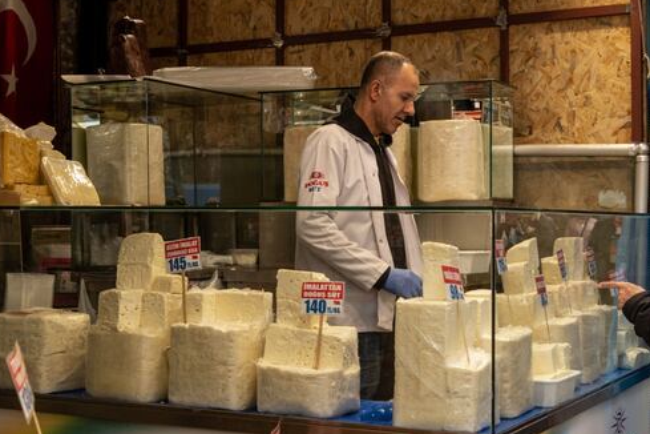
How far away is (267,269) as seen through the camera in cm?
345

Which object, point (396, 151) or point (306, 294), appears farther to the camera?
point (396, 151)

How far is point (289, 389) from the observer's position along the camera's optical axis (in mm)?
3204

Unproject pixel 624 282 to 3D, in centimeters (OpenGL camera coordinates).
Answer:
(116, -26, -416)

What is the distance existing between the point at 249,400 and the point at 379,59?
171 centimetres

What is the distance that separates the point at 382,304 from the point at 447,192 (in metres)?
1.98

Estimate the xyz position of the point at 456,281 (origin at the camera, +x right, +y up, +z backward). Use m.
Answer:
(0.37, -0.18, -3.04)

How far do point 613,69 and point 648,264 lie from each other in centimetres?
142

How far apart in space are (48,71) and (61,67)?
0.14 metres

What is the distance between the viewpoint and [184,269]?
3.35 meters

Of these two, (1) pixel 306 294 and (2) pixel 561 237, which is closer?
(1) pixel 306 294

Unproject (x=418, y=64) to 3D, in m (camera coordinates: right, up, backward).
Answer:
(0.57, 0.93, -6.59)

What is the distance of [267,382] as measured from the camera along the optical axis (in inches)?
128

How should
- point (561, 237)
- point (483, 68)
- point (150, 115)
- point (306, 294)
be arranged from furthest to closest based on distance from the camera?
1. point (483, 68)
2. point (150, 115)
3. point (561, 237)
4. point (306, 294)

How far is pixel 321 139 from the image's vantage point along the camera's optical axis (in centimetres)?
430

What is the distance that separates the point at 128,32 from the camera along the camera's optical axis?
576 centimetres

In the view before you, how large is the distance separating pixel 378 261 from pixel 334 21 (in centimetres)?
374

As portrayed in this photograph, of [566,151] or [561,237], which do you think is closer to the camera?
[561,237]

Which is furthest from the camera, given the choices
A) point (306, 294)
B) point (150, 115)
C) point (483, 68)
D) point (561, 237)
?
point (483, 68)

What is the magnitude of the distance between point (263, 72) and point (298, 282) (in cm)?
284

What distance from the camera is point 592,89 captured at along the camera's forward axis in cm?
609

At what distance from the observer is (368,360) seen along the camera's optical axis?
324cm

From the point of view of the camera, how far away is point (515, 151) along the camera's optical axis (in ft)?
20.1
